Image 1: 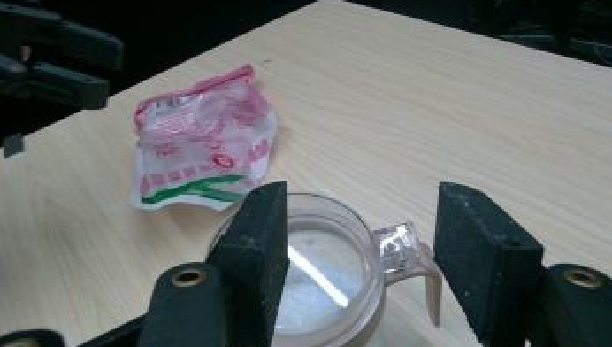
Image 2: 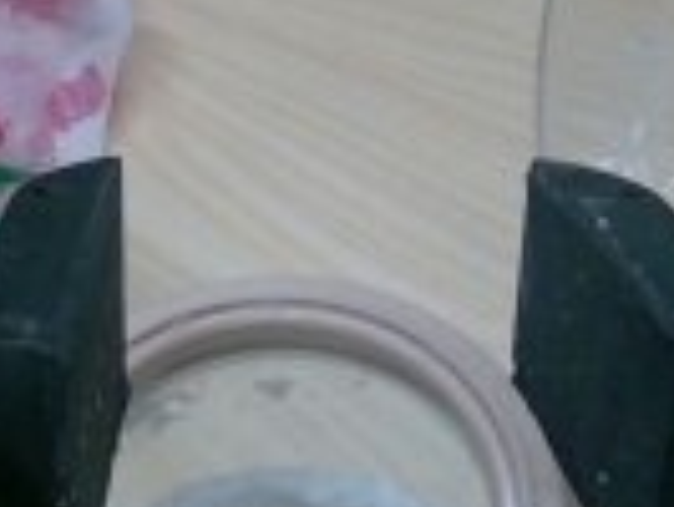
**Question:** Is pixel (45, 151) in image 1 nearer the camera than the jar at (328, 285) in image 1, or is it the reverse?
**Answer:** the jar at (328, 285) in image 1

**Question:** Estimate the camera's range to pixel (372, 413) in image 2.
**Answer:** 17.1 centimeters

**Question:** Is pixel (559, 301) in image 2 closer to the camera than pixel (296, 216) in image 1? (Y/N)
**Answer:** Y

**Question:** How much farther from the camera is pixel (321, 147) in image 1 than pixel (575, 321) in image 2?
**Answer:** 29.5 centimeters

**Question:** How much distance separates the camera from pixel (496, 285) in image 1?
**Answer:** 6.9 centimeters

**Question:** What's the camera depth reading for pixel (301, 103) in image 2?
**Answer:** 35.1 centimeters

